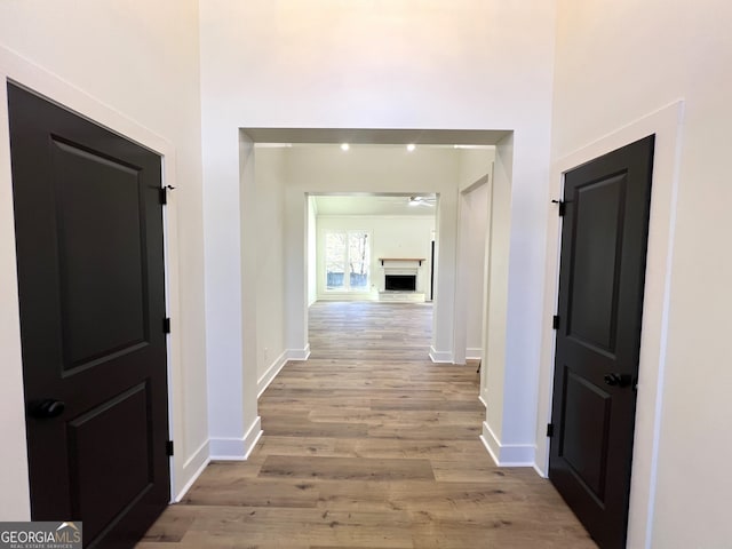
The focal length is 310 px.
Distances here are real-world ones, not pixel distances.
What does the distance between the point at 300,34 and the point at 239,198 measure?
1.15 metres

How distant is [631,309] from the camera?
55.6 inches

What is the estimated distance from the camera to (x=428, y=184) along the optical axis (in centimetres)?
420

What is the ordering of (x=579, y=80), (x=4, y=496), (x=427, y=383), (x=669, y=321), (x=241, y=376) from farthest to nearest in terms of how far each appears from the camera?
(x=427, y=383)
(x=241, y=376)
(x=579, y=80)
(x=669, y=321)
(x=4, y=496)

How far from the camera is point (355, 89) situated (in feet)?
6.82

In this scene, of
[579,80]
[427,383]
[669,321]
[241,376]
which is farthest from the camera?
[427,383]

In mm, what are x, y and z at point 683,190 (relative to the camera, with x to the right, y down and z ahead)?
(1226, -325, 1195)

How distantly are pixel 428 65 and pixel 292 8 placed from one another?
3.19 ft

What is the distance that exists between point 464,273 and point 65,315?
388 cm

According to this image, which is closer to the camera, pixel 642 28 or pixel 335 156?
pixel 642 28

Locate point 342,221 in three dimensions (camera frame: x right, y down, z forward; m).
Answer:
(-0.77, -1.74, 10.13)

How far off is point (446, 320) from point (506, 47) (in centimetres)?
314

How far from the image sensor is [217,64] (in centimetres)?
208

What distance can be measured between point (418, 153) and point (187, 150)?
3.02m

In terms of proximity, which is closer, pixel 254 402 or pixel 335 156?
pixel 254 402

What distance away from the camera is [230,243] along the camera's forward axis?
7.11 ft

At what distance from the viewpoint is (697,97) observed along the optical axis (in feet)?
3.76

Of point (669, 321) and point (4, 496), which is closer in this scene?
point (4, 496)

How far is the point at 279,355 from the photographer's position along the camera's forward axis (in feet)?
13.3

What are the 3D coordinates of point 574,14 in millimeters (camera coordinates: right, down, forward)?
(1251, -1560, 1855)

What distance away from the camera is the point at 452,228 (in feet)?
13.8

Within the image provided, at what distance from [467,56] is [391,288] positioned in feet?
28.4

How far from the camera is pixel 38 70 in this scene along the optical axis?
106 cm
